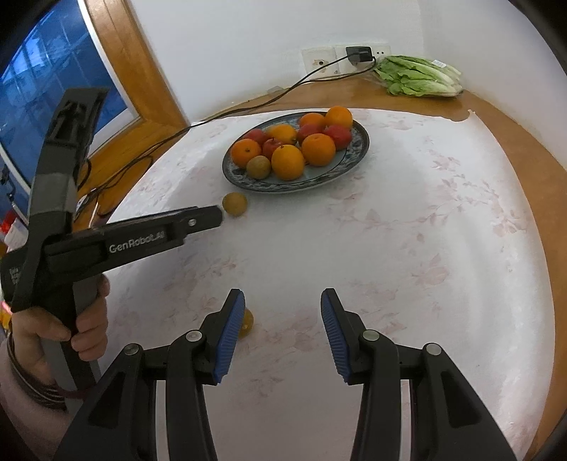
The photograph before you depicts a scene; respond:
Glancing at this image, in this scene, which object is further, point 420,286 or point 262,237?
point 262,237

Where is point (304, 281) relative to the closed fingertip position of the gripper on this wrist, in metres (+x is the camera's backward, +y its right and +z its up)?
(-0.030, 0.014, 0.005)

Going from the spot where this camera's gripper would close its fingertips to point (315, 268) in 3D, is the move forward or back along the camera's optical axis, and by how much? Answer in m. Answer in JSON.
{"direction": "forward", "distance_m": 0.034}

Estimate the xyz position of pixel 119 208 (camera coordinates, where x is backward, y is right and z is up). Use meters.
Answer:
(-0.310, -0.296, 0.054)

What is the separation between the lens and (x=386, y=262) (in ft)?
0.491

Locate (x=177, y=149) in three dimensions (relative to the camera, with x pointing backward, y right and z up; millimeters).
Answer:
(-374, -212, 177)

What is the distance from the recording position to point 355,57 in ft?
1.210

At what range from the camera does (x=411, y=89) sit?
1.028ft

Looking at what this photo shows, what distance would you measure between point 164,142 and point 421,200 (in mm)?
557

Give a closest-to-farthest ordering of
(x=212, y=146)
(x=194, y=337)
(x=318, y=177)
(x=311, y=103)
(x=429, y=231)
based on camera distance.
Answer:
(x=194, y=337) < (x=429, y=231) < (x=318, y=177) < (x=212, y=146) < (x=311, y=103)

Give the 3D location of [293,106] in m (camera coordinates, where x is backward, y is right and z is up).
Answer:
(-0.373, 0.019, 0.260)

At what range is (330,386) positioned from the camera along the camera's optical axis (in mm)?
112

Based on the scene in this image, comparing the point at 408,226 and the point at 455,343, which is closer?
the point at 455,343

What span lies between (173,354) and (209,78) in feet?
1.825

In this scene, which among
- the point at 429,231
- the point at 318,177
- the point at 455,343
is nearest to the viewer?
the point at 455,343

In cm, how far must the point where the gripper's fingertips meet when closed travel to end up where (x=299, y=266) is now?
4.2

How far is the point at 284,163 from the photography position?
19.9cm

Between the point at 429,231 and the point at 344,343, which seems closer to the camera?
the point at 344,343

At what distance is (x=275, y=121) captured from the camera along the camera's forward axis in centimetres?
29.3

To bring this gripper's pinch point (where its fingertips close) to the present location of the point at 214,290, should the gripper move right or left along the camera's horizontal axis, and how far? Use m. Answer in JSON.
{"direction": "left", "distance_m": 0.059}

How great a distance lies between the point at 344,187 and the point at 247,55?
44.5 centimetres

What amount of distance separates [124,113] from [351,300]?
720 mm

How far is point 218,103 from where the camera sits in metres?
0.453

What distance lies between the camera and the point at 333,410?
10.1 centimetres

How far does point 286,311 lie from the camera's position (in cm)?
14.9

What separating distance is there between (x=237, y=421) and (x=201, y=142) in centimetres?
41.5

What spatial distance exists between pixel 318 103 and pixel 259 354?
412 millimetres
